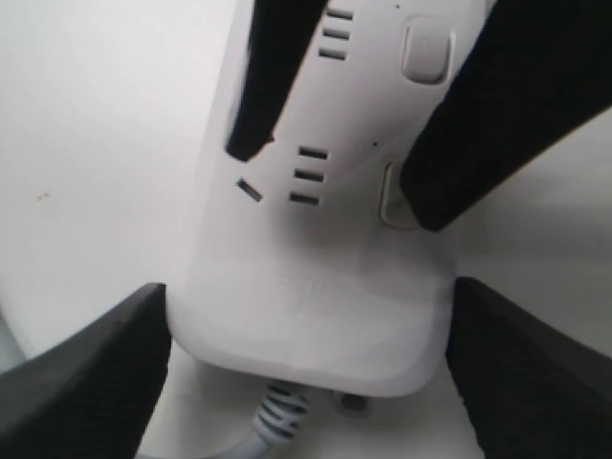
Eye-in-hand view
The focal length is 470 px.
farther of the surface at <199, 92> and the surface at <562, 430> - The surface at <199, 92>.
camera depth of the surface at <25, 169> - 15.2cm.
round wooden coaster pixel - Not in frame.
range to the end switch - 11.5cm.
